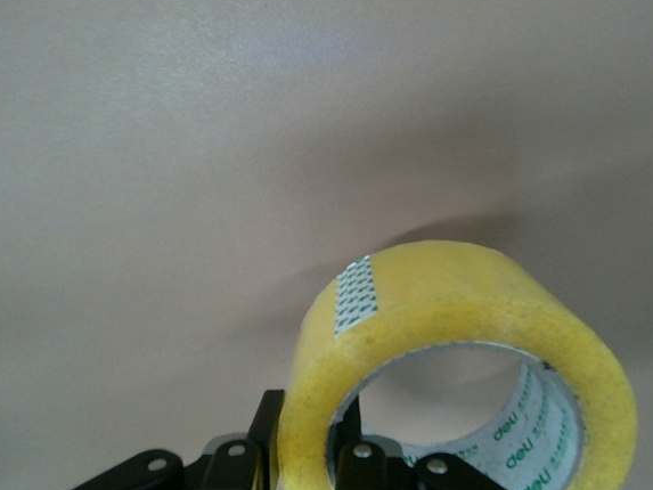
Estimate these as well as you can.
distance from camera to the point at column 10, row 292?
Approx. 9.3 inches.
Find the depth of the tape at column 454, row 326.
Approx. 4.7 inches.
The point at column 125, row 57 — depth?
Approx. 7.7 inches.
Distance of the tape at column 454, row 326 relative to the point at column 605, row 454?
Approx. 2.5 inches.
Which is nearer to the camera, would you say: the point at column 605, row 454 or the point at column 496, row 7?
The point at column 605, row 454.
Please tell me the depth of the point at column 592, row 337 as seen from the camera.
Approx. 4.7 inches.
What depth does the camera see the point at column 399, row 410 at?
Approx. 9.5 inches.
